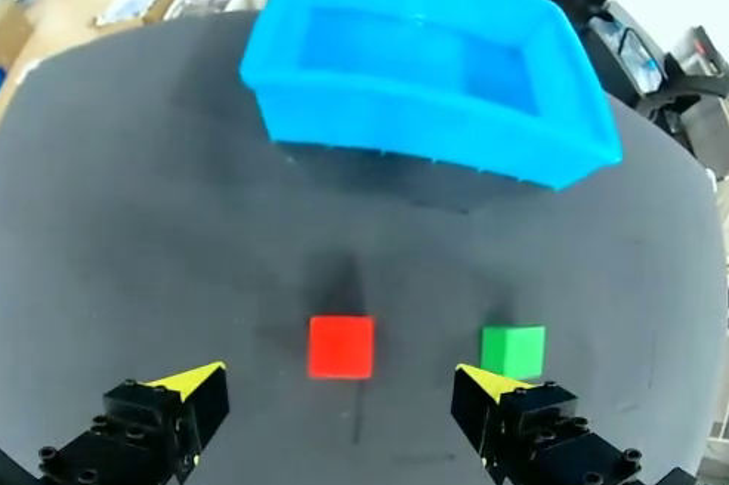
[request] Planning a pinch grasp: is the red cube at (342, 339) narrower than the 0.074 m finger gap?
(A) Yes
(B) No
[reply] (A)
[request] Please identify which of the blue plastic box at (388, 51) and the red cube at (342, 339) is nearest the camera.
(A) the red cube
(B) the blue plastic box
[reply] (A)
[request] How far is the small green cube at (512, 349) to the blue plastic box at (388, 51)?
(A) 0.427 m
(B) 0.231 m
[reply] (B)
